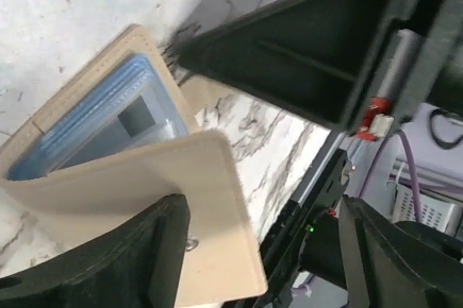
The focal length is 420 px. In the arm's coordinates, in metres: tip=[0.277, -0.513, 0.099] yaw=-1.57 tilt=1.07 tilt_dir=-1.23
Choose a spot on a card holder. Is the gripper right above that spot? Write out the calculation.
Card holder: at (80, 200)
Spot straight below the gripper: (243, 198)
Gap right in the picture ~ -0.036 m
Gap up in the picture ~ 0.007 m
Picture right, in the arm's axes = (cos(yaw), sin(yaw)) = (cos(-1.57), sin(-1.57)) = (0.001, -1.000)
Picture up, in the arm's axes = (-sin(yaw), cos(yaw)) = (1.000, 0.001)
Move = gap right * picture right + gap up * picture up = -0.036 * (0.001, -1.000) + 0.007 * (1.000, 0.001) = (0.007, 0.036) m
Goal = tip + move = (0.277, -0.513) + (0.007, 0.036) = (0.284, -0.477) m
Distance to move = sqrt(0.007**2 + 0.036**2) = 0.037 m
Lined up (within 0.02 m)? 0.037 >= 0.02, so no
